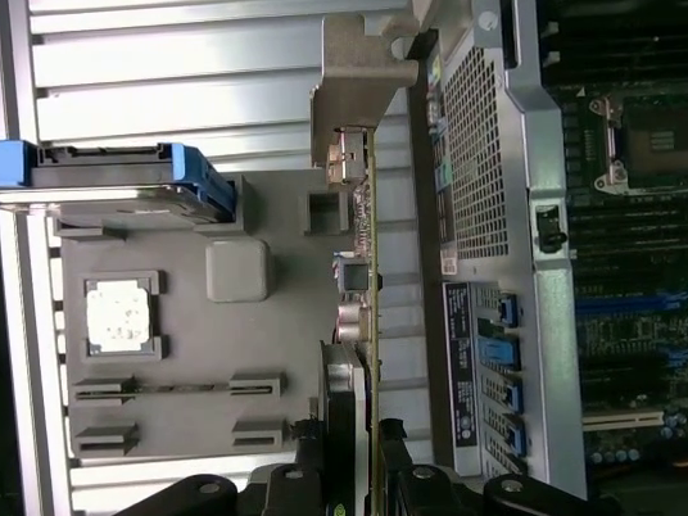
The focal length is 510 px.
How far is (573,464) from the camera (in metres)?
0.212

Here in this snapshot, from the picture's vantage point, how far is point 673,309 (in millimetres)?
371

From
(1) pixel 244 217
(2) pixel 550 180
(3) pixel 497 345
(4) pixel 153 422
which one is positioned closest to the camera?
(2) pixel 550 180

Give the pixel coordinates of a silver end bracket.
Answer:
[358, 73]

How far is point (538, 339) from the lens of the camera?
21.4 cm

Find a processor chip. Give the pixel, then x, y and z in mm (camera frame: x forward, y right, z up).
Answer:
(122, 315), at (350, -157, -41)

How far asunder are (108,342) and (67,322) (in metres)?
0.041

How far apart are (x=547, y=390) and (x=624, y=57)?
0.923ft

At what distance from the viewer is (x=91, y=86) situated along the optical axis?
378 mm

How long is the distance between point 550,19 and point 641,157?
0.385ft

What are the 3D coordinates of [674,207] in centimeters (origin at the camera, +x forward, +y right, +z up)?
(37.3, 23.9, 3.6)

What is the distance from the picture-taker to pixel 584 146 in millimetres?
371

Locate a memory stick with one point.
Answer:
[175,387]

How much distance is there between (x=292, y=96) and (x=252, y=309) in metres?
0.162

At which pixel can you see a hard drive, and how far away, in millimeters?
(95, 181), 222 millimeters

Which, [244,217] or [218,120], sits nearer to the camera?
[244,217]

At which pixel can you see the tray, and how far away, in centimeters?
(238, 270), 23.2 centimeters

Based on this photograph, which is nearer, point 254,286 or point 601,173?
point 254,286

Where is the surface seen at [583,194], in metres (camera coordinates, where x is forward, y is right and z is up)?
(0.370, 0.172, 0.045)

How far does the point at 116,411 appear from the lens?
36.2 cm

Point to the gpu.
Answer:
(366,265)

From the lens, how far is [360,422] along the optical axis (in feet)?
0.459

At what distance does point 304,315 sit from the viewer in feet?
1.226
